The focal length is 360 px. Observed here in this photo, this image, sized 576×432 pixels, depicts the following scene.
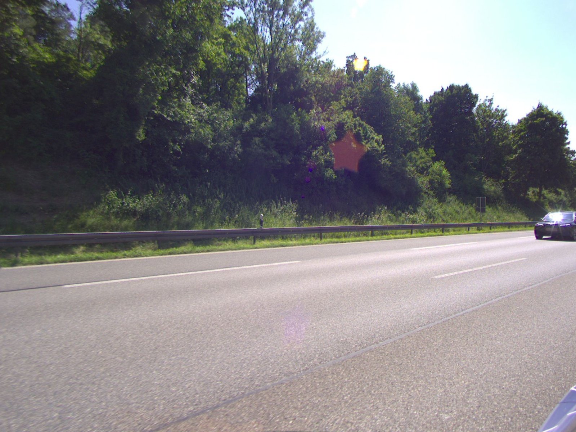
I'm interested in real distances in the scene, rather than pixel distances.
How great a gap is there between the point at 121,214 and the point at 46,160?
4766mm

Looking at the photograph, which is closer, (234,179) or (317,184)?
(234,179)

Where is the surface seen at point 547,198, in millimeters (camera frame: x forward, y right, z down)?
(55554, 41016, -2655)

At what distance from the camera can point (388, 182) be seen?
3131 cm

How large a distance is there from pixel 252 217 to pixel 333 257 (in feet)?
26.2

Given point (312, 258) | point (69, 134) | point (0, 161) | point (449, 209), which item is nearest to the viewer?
point (312, 258)

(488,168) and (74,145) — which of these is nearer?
(74,145)

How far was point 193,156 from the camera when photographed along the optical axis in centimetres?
2051

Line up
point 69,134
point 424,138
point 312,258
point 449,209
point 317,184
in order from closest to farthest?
point 312,258 → point 69,134 → point 317,184 → point 449,209 → point 424,138

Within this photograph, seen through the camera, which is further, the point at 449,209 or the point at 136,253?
the point at 449,209

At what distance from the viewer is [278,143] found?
81.8 ft

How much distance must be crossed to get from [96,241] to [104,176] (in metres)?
6.90

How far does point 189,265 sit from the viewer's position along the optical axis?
9.67 meters

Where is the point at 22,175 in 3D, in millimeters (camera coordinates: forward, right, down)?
(15488, -11348, -1671)

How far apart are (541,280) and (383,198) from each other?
23849 mm

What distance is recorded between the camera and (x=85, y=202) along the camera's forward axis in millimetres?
15485

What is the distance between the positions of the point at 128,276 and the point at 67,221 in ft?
26.5

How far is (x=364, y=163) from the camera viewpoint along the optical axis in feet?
100

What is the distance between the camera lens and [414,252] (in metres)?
13.1

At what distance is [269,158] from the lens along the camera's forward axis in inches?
900

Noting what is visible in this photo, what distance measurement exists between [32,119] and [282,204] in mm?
12794

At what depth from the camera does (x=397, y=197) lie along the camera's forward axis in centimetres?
3251

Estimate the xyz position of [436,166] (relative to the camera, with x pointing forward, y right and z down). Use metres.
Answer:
(38.71, 16.22, -5.18)
